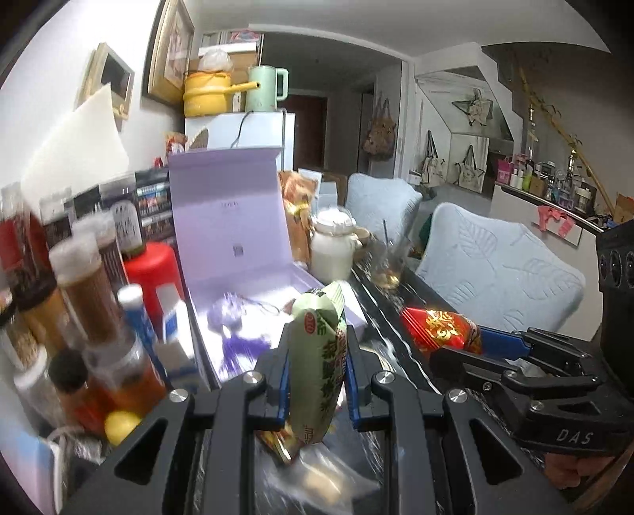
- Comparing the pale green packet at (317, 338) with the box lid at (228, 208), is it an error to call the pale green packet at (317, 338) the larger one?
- yes
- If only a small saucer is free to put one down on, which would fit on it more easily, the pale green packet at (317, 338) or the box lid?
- the pale green packet
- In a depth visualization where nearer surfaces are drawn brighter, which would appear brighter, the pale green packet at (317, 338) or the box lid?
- the pale green packet
